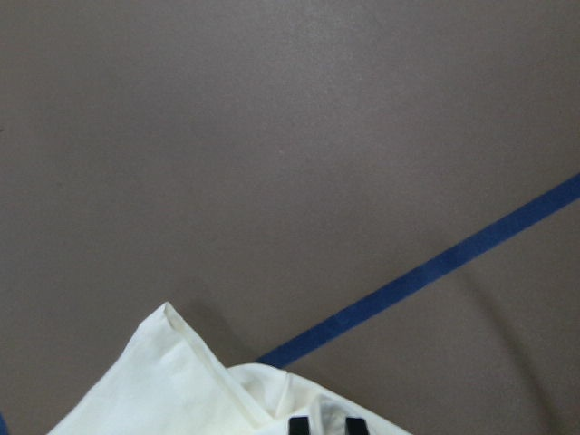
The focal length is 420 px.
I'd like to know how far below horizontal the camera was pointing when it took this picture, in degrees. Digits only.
80
